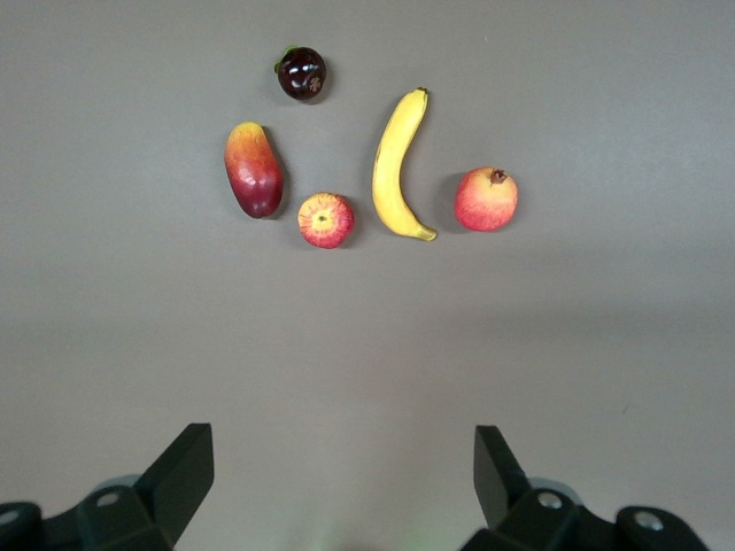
1. Taking depth into account, what's the distance between point (582, 515) and point (113, 443) (inches)? Return JSON.
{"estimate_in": 30.7}
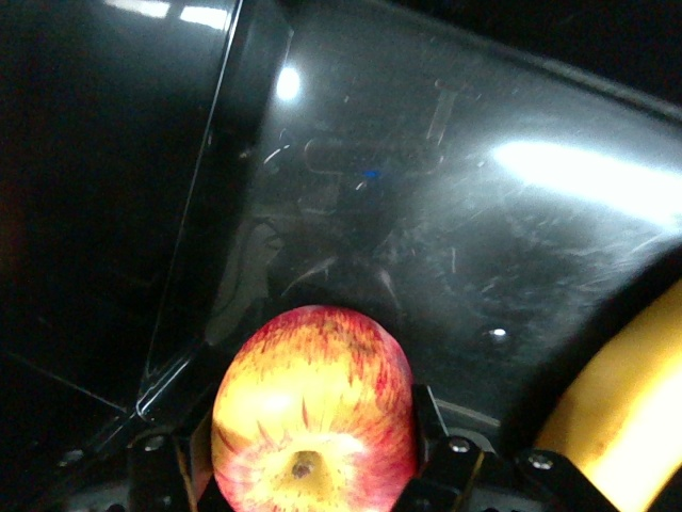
2. Taking depth into account, what's the distance between point (499, 349) and point (264, 210) (inches)? Return JSON.
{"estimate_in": 4.8}
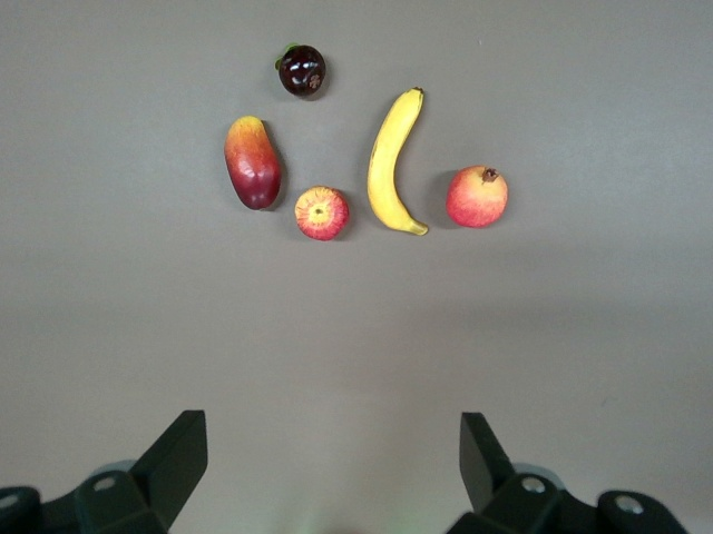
3. Taking depth into account, what's the distance between point (672, 240) and point (137, 381) (inches)? Return JSON.
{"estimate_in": 32.2}
